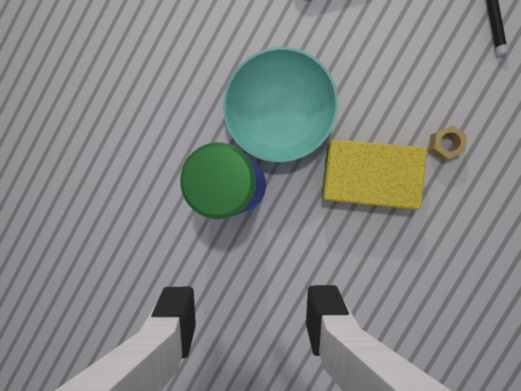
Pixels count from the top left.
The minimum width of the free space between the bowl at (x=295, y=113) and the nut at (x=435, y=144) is 114 millimeters.
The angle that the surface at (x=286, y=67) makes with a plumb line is 42 degrees.
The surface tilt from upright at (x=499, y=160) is 90 degrees.
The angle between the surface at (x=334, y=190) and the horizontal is 0 degrees.
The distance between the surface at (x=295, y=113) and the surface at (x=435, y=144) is 158 millimeters.
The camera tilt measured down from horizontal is 85 degrees.
